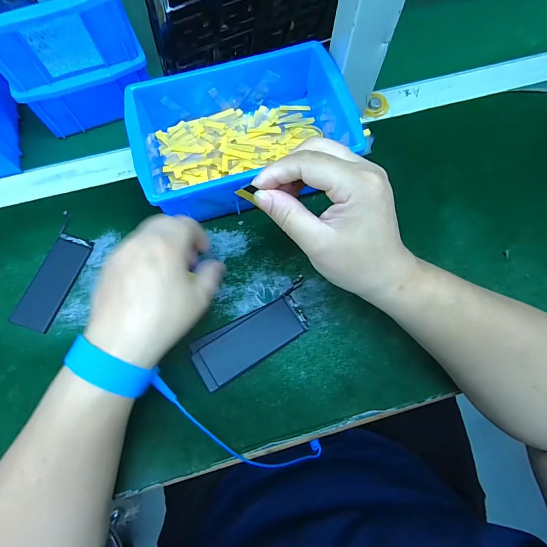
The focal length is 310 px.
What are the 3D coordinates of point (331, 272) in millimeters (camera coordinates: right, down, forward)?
(37, 0, 200)

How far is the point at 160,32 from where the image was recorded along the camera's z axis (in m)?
0.279

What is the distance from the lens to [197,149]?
1.069 ft

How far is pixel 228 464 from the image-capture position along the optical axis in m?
0.248

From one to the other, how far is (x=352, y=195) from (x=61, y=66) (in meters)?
0.314

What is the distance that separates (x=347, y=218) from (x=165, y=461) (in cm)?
23.6

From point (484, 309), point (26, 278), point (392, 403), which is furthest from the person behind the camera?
point (26, 278)

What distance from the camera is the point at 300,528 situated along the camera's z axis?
23.6cm

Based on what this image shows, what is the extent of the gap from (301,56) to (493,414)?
0.363 metres

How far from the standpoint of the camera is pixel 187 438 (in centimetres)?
25.5

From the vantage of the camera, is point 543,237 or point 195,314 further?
point 543,237

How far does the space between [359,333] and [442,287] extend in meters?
0.096

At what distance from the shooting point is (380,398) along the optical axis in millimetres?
266

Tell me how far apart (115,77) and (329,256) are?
0.974 feet

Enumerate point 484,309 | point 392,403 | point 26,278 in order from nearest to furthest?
point 484,309 < point 392,403 < point 26,278

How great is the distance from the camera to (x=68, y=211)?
0.326m

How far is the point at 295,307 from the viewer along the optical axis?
0.288 meters

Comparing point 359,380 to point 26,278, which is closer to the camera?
point 359,380

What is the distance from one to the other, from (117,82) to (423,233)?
35.0 centimetres

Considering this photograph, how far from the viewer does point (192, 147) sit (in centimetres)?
32.7

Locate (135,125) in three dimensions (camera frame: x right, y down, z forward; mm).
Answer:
(-125, -134, 287)

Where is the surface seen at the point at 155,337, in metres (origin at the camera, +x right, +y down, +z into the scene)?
(-0.076, 0.041, 0.198)
